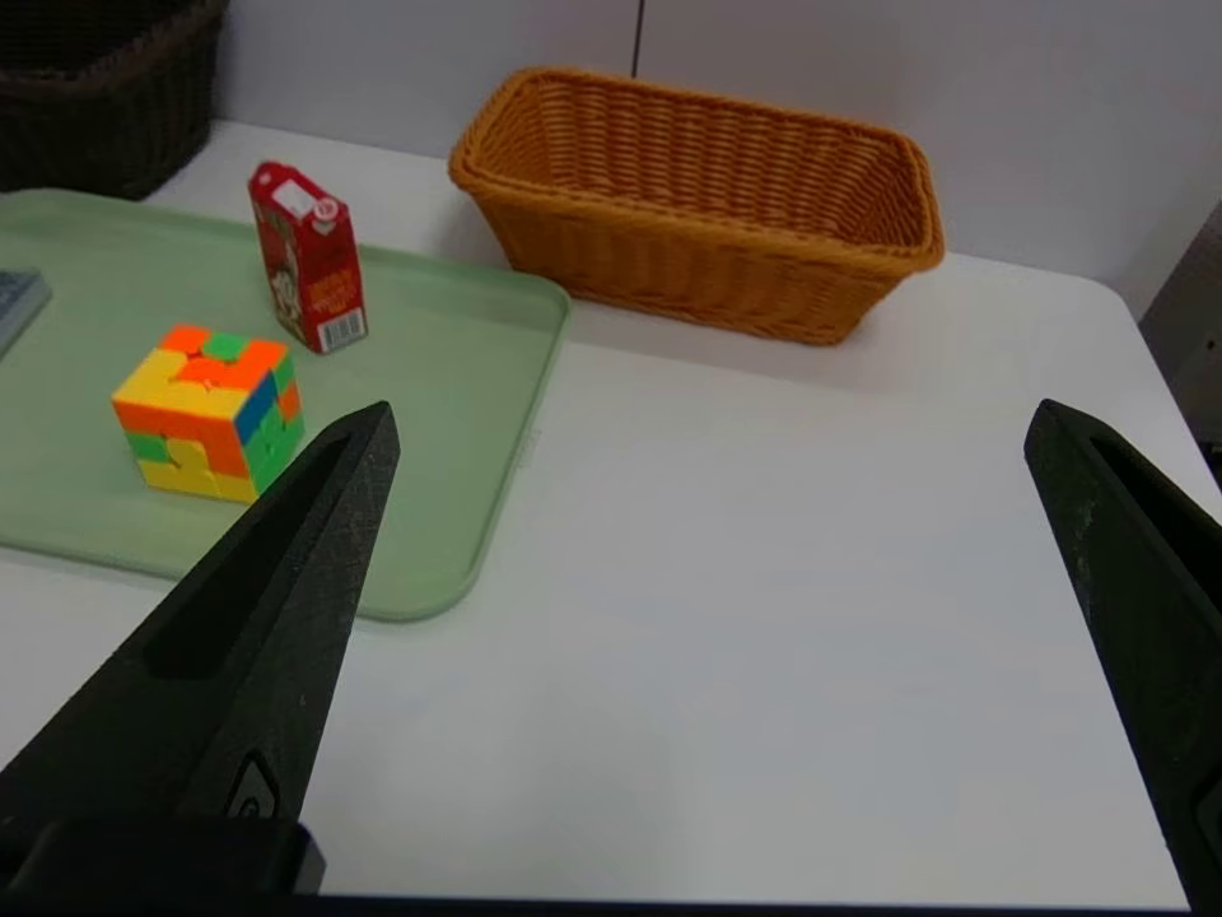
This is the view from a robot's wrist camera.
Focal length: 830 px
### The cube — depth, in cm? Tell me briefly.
34.9 cm.

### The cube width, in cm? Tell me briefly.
Maybe 8.3 cm.

